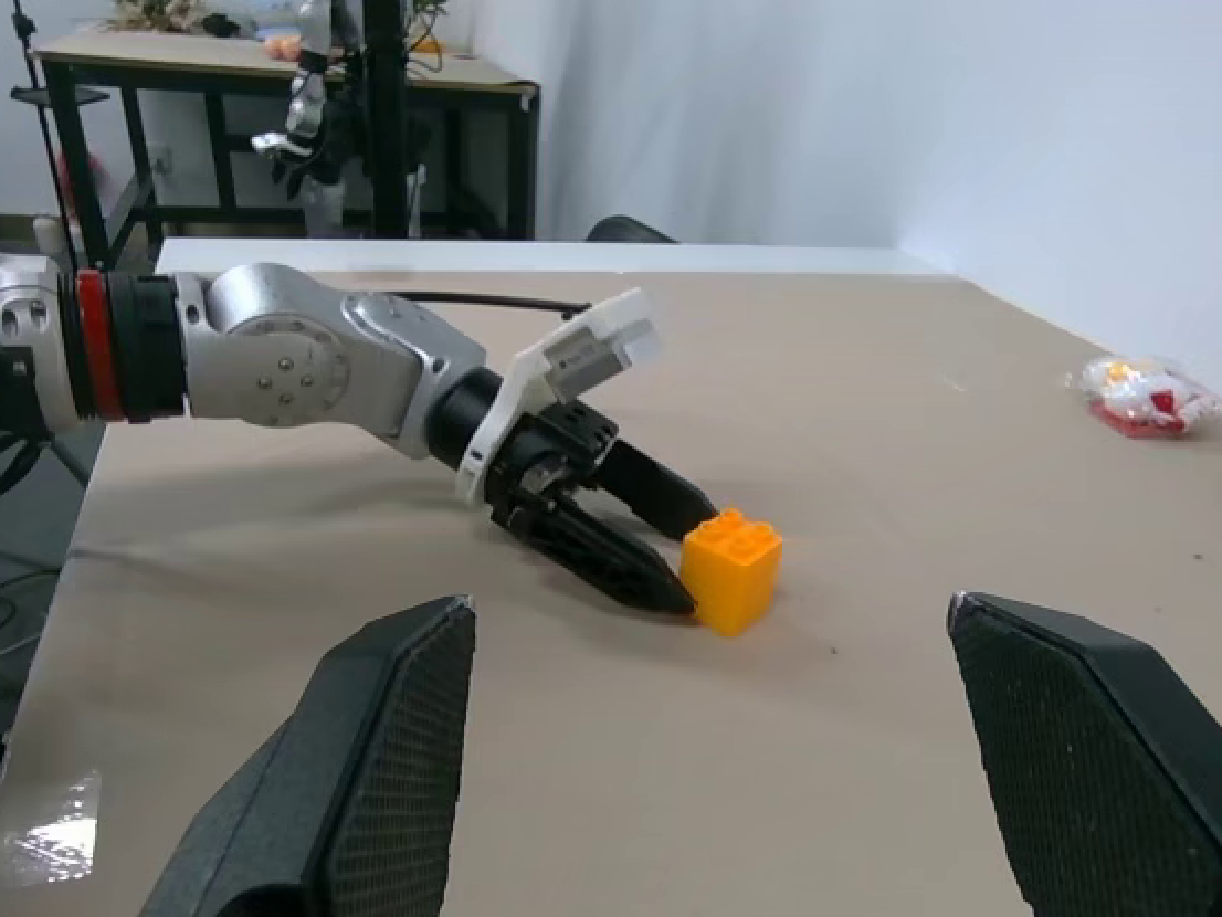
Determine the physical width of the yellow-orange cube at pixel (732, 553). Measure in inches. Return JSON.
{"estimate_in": 1.6}
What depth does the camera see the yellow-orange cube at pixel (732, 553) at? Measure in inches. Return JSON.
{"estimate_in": 13.5}
